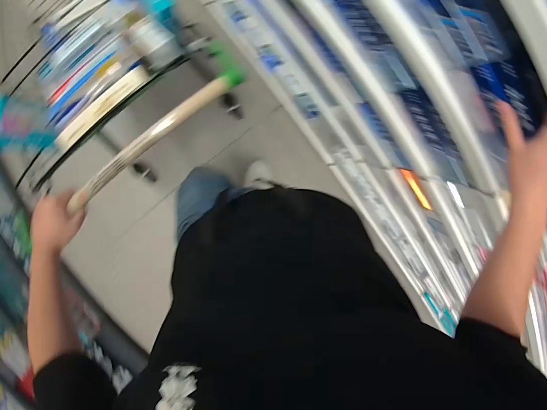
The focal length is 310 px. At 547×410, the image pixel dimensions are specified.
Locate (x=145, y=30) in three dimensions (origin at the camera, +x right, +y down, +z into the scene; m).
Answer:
(-0.257, -0.327, 0.490)

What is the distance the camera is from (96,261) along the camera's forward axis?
134.6 cm

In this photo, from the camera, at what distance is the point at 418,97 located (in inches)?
19.85

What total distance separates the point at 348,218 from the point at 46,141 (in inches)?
25.12

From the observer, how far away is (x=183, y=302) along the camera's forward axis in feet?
1.806

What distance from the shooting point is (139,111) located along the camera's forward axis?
3.873 ft

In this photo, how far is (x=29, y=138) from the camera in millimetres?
515

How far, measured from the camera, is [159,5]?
45.5cm

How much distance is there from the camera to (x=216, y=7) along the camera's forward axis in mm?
1113

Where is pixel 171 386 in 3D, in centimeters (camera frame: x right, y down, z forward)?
(-8.9, 15.3, 21.7)

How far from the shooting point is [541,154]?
0.241 metres

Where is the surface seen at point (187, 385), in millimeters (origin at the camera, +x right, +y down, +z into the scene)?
(-73, 149, 217)

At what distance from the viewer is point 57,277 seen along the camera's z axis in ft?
1.329

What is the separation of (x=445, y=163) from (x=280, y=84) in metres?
0.762
